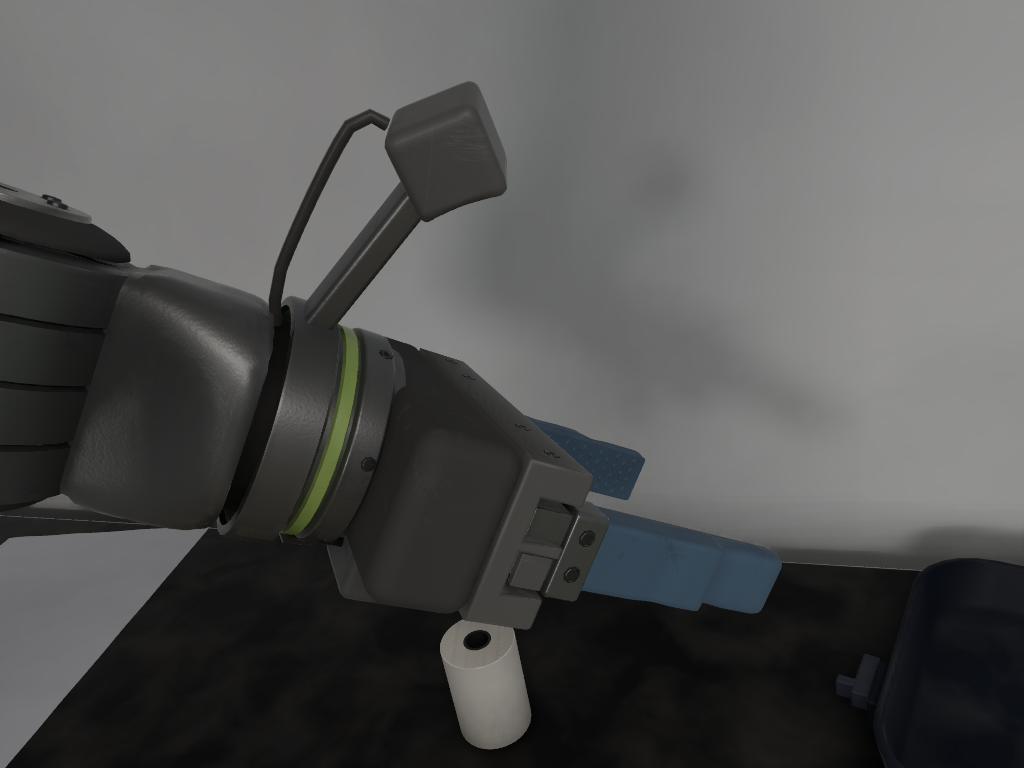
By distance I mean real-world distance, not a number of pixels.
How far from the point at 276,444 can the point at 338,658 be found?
1.138 feet

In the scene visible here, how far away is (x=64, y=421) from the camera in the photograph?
0.579 ft

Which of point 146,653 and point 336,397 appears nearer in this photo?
point 336,397

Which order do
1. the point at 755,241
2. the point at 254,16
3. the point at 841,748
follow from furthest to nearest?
the point at 254,16 → the point at 755,241 → the point at 841,748

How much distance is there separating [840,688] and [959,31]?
331 millimetres

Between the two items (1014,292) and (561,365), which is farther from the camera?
(561,365)

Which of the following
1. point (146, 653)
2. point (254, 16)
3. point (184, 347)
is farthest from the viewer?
point (146, 653)

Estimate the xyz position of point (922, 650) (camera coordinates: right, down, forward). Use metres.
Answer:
(0.220, 0.143, 0.404)

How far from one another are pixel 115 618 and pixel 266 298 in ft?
0.866

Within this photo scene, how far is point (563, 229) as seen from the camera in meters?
0.480

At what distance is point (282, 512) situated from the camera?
19.2 centimetres

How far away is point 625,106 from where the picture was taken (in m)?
0.437

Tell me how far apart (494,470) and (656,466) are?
1.207ft

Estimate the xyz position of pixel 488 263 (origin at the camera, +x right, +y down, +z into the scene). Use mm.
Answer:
(-16, -81, 506)

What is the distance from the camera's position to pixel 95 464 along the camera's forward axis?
0.182 meters

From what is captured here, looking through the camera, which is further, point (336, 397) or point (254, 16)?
point (254, 16)

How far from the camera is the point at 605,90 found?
437 millimetres

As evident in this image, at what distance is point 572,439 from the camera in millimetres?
301

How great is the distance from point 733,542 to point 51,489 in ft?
0.622

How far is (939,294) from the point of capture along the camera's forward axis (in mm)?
428

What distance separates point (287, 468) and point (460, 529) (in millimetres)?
45

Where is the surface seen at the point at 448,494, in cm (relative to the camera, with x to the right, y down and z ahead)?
(-1.5, 2.6, 18.1)

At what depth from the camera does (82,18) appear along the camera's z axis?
0.521m
